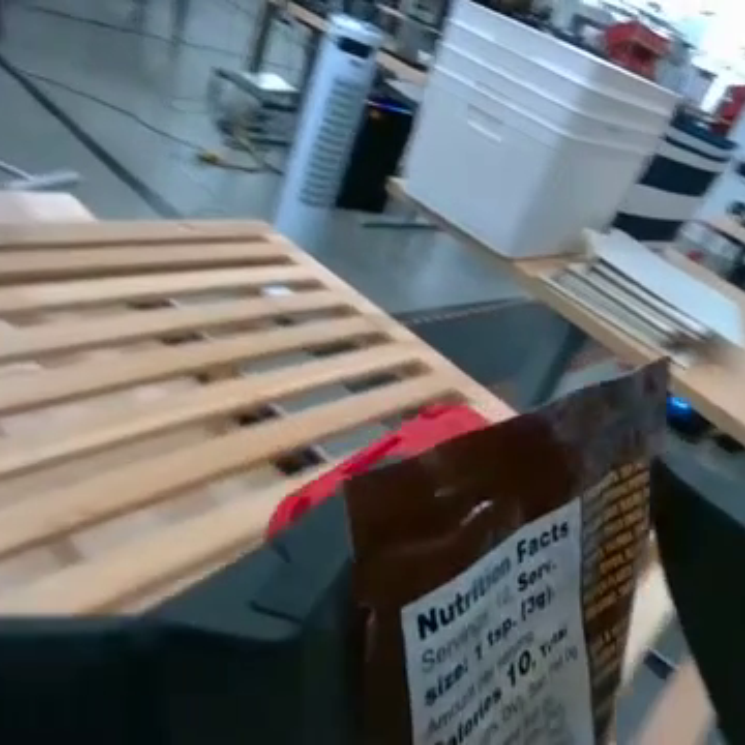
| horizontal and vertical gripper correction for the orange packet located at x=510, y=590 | 0.004 m left; 0.009 m down |
